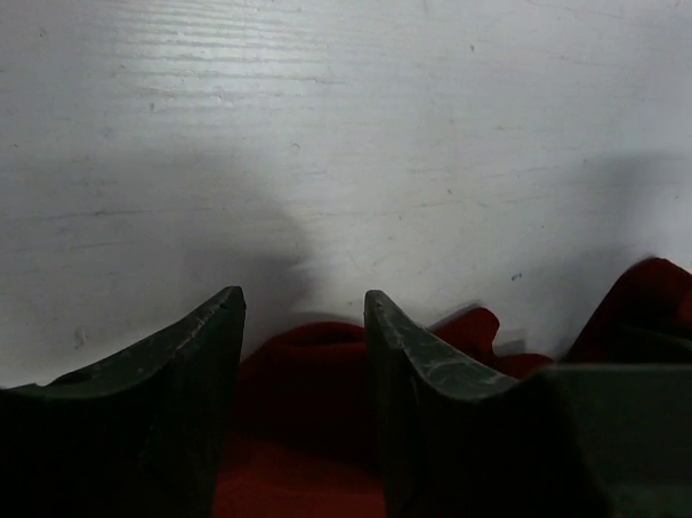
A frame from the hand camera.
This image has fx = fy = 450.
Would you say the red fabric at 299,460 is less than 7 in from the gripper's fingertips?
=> Yes
